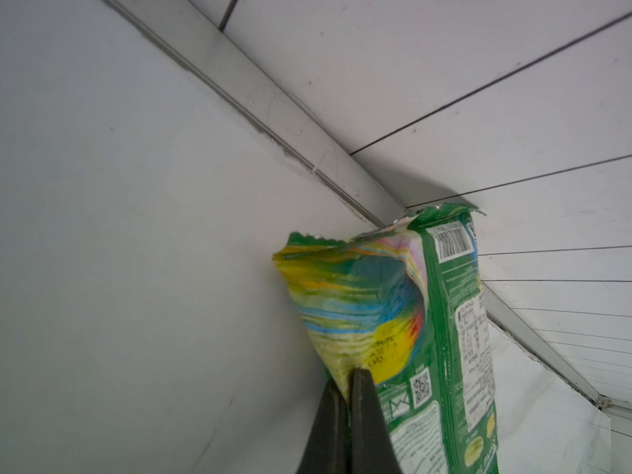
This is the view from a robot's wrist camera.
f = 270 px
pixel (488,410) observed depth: 5.0 inches
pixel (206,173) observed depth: 3.3 inches
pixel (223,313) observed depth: 3.3 inches
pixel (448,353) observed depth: 4.3 inches
